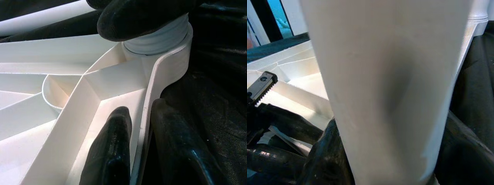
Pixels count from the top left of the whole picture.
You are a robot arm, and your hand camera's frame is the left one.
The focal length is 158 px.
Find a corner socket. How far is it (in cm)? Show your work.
Location: (162, 40)
Endpoints: (132, 52), (189, 27)
Apparent size = sqrt((189 - 132)^2 + (52 - 27)^2) = 62 px
True size: about 4.7 cm
Distance = focal length * true size / apparent size = 158 * 4.7 / 62 = 12.0 cm
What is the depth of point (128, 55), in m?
0.138
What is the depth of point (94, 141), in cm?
7.0
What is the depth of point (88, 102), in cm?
14.6
